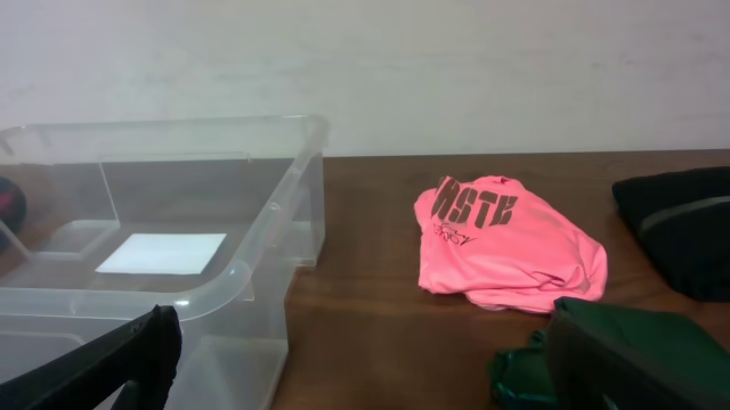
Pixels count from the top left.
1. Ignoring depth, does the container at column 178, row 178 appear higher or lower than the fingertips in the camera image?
The container at column 178, row 178 is higher in the camera image.
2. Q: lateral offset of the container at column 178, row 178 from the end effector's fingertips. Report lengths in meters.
0.216 m to the left, roughly.
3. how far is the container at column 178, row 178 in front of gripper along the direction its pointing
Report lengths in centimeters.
33.0 cm.
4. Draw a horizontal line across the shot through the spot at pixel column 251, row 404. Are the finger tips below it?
No.
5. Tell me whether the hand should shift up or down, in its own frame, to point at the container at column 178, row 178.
In the gripper frame, pointing straight at the container at column 178, row 178 requires the gripper to move down.
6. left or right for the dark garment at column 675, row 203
Right.
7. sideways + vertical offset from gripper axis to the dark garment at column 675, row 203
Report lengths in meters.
Move 0.308 m to the right and 0.079 m down.
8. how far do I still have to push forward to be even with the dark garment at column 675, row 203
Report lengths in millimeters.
Estimated 259 mm.
